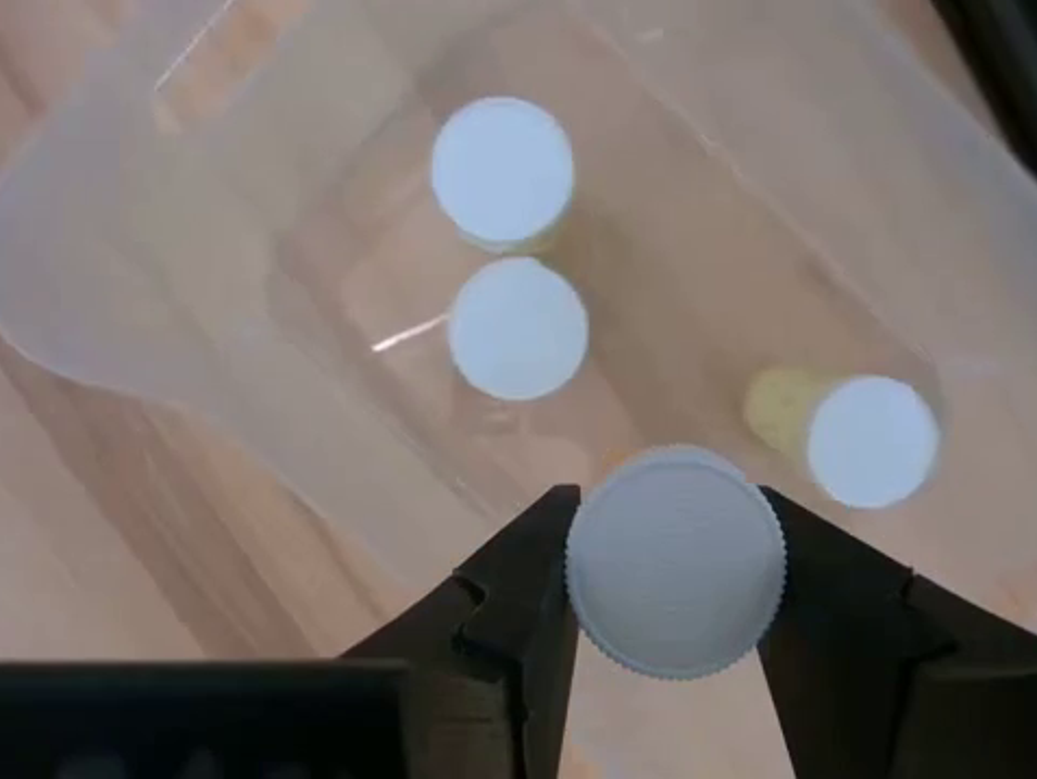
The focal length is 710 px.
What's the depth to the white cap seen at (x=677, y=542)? Somewhere near 80 mm.
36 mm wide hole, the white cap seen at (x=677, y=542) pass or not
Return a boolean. true
